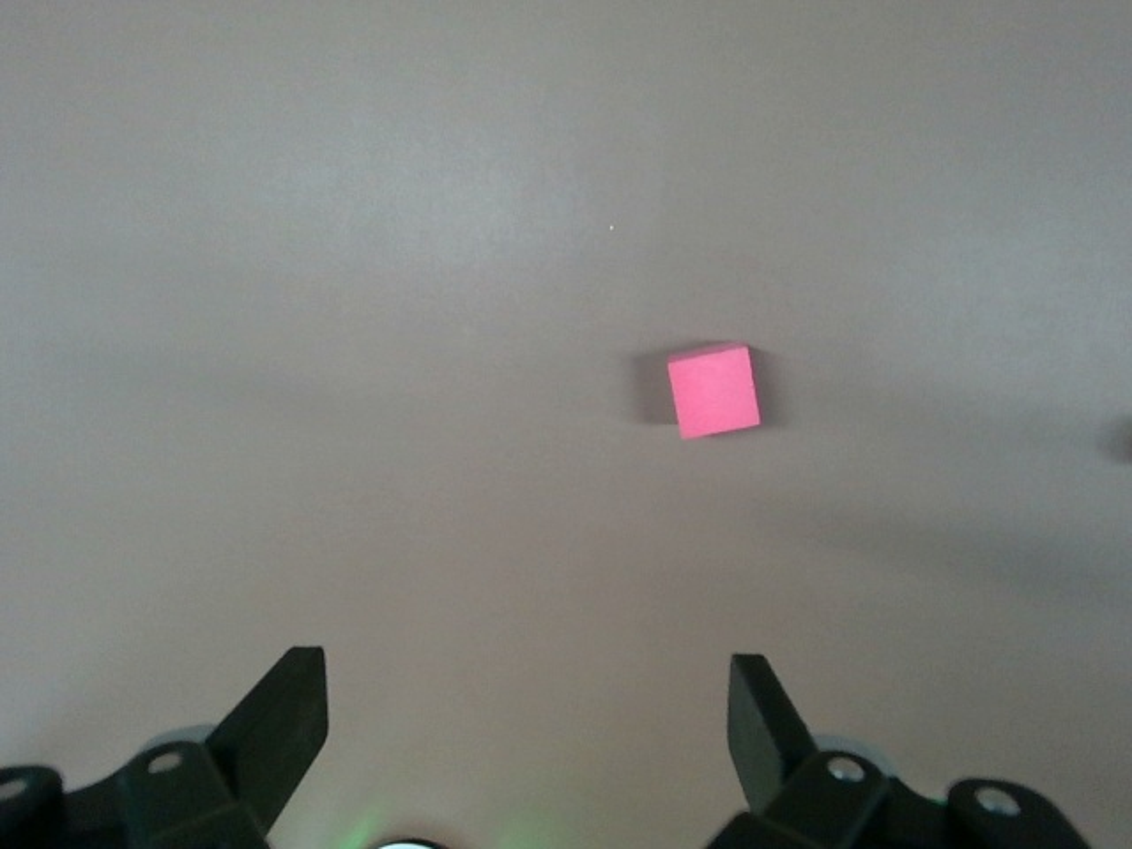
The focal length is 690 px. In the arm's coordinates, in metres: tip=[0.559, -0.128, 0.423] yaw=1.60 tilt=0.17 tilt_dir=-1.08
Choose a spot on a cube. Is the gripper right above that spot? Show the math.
Cube: at (713, 379)
Where the gripper would land: (635, 423)
Error right in the image ≈ 0.062 m
Error up in the image ≈ 0.042 m
Image right, in the arm's axes = (cos(yaw), sin(yaw)) = (cos(1.60), sin(1.60)) = (-0.029, 1.000)
Image up, in the arm's axes = (-sin(yaw), cos(yaw)) = (-1.000, -0.029)
Move = error right × image right + error up × image up = 0.062 × (-0.029, 1.000) + 0.042 × (-1.000, -0.029) = (-0.044, 0.061) m
Target = tip + move = (0.559, -0.128) + (-0.044, 0.061) = (0.515, -0.067) m
Distance to move = √((-0.044)² + 0.061²) = 0.075 m
Lined up (within 0.02 m)? 0.075 ≥ 0.02, so no
